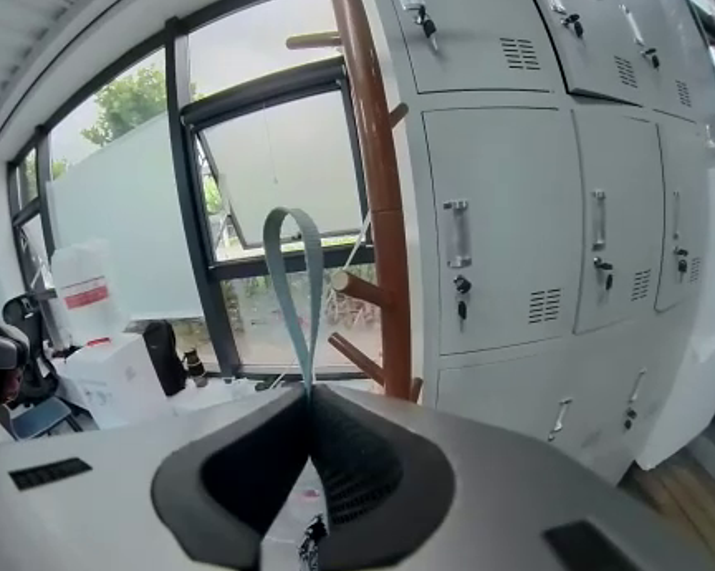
Q1. The spot at pixel (336, 215) vs the spot at pixel (512, 240), which is nearer the lens?
A: the spot at pixel (336, 215)
B: the spot at pixel (512, 240)
A1. B: the spot at pixel (512, 240)

Q2. The spot at pixel (313, 37) vs the spot at pixel (126, 285), which is nearer the lens?
A: the spot at pixel (126, 285)
B: the spot at pixel (313, 37)
A2. B: the spot at pixel (313, 37)

Q3. The spot at pixel (83, 222) vs the spot at pixel (495, 204), which is nearer the lens?
A: the spot at pixel (83, 222)
B: the spot at pixel (495, 204)
A3. B: the spot at pixel (495, 204)

Q4. Give me the range from the camera to the spot at pixel (148, 288).
A: 1.254 m
B: 1.872 m
A4. A: 1.254 m

Q5. dist the spot at pixel (148, 288) to the spot at pixel (83, 222)?
A: 1.614 m
B: 0.249 m
C: 0.464 m
D: 0.865 m
A5. D: 0.865 m

Q6. I'd like to know the distance between the spot at pixel (126, 285) and the spot at pixel (313, 37).
A: 4.762 m
B: 2.985 m
C: 7.596 m
D: 1.871 m
A6. D: 1.871 m

